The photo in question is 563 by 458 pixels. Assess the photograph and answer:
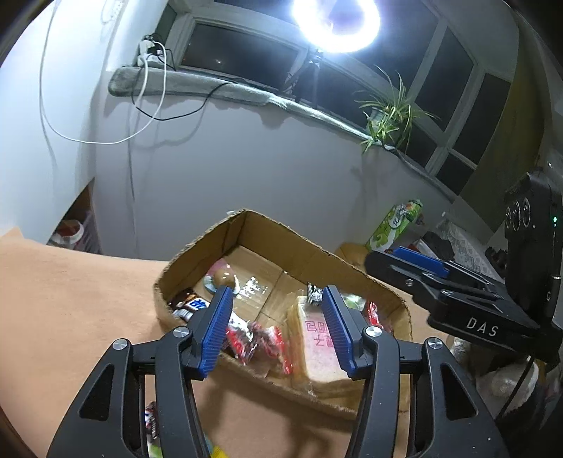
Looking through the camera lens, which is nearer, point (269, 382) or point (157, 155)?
point (269, 382)

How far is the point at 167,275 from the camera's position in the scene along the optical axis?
0.164 m

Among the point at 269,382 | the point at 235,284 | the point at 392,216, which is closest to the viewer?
the point at 269,382

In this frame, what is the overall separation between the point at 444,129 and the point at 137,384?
7.641 feet

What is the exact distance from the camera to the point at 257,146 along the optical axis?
0.554 m

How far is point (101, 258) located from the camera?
19.4 centimetres

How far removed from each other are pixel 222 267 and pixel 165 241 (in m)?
0.554

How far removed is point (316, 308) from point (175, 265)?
0.145 metres

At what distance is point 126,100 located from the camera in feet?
1.206

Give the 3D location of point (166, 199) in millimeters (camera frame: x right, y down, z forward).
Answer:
(-337, -104, 587)

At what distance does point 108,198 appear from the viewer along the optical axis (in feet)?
1.721

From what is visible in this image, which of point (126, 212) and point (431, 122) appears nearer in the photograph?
point (126, 212)

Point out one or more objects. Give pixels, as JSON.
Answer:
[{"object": "chocolate bar", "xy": [190, 305]}]

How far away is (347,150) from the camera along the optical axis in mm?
621

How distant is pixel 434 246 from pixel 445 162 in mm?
1382

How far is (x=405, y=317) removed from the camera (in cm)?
23.2

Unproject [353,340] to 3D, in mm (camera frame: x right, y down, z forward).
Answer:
(29, 40, 72)

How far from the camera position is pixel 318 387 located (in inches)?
6.22
